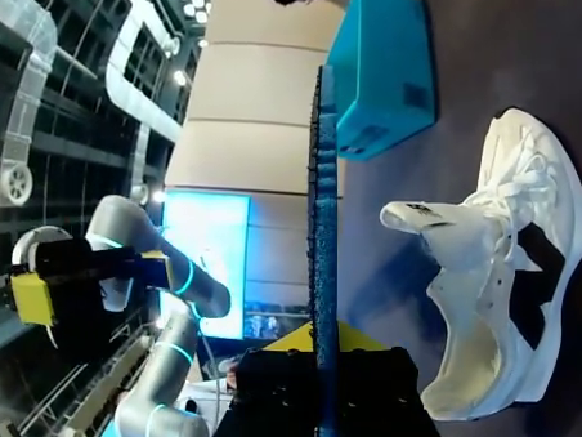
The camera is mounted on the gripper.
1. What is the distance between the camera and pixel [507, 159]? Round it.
Roughly 16 cm
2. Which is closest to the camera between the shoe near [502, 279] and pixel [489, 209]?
The shoe near [502, 279]
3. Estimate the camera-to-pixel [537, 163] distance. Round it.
Roughly 14 cm
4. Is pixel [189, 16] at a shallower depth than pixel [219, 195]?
No
